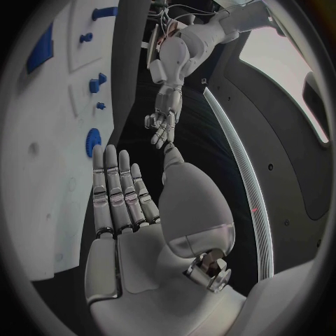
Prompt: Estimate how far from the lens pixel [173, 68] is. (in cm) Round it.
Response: 19 cm.

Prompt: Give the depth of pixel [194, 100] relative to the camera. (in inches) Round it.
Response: The camera is 79 in from pixel [194, 100].

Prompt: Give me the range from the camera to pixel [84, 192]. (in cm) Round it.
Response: 18 cm or so.

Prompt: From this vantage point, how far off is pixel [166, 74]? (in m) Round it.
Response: The depth is 0.20 m.

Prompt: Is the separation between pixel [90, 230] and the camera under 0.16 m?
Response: No.

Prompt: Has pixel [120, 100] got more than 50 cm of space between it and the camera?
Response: No.

